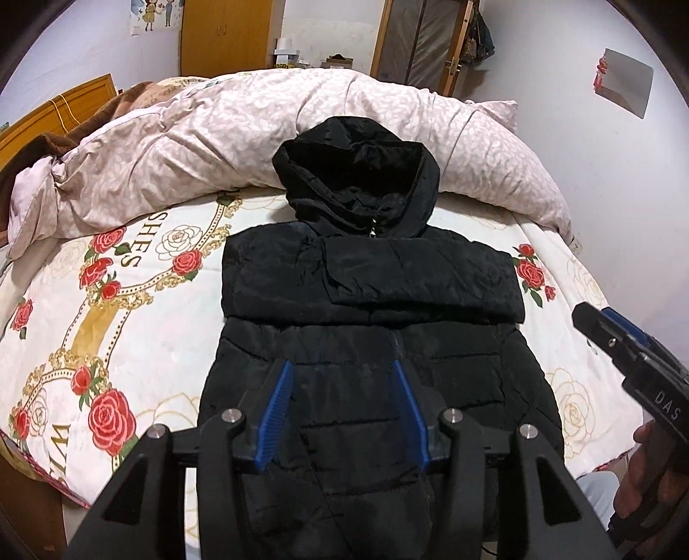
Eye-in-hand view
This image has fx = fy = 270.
- Please report the distance between the lens and the point at (320,187). Use centimetres.
- about 44.2 cm
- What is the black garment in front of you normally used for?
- Keeping warm in cold weather
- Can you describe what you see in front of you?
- I'm looking at a bed in a bedroom, with a black hooded puffer jacket laid out and its sleeves folded across it. The sheet underneath is pale with printed flowers, and a pale pink duvet is bunched up behind the jacket. Further back there are a wooden cabinet and a doorway, and a person's hand is visible at the right edge.
- The bunched pink duvet near (194,142) or the black hooded puffer jacket near (388,280): which one is farther away from the camera?
- the bunched pink duvet
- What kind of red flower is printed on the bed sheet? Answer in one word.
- Rose
